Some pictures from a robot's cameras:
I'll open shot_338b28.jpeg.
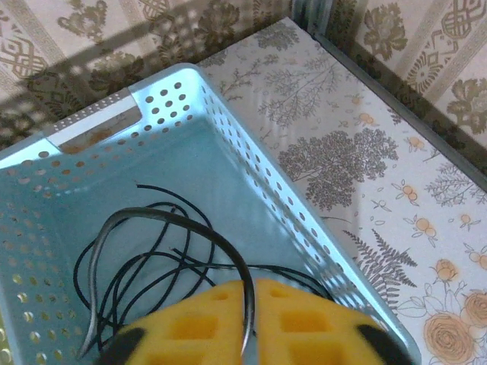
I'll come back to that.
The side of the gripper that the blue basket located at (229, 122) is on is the left.
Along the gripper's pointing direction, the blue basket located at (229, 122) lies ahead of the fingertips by 18.8 centimeters.
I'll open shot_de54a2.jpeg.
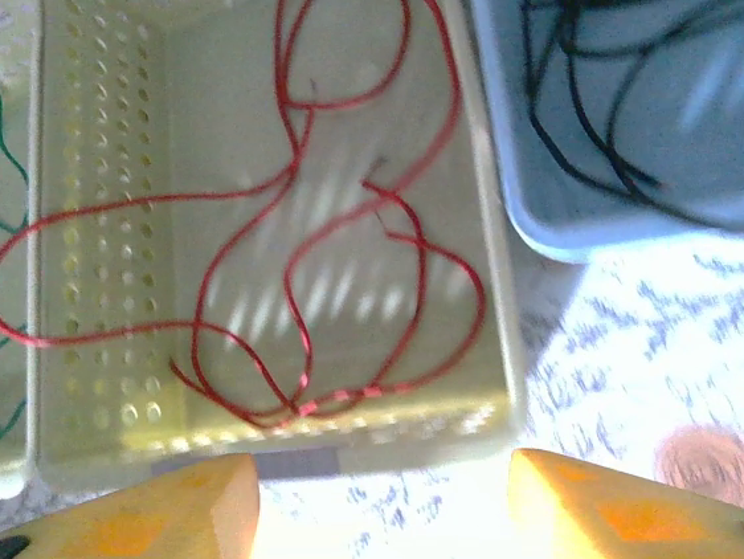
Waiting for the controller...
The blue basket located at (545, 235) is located 9.4 centimeters from the end effector's fingertips.
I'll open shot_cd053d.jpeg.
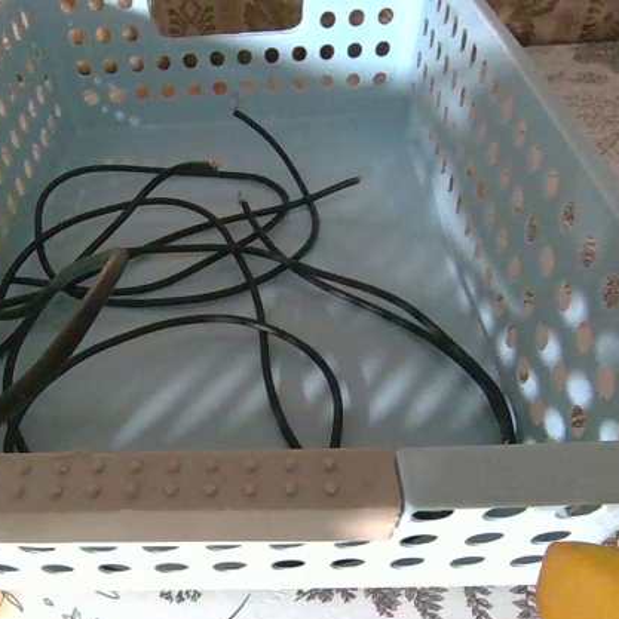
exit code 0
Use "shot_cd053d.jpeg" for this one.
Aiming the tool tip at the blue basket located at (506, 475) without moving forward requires 4.0 centimeters to the right and 1.7 centimeters up.
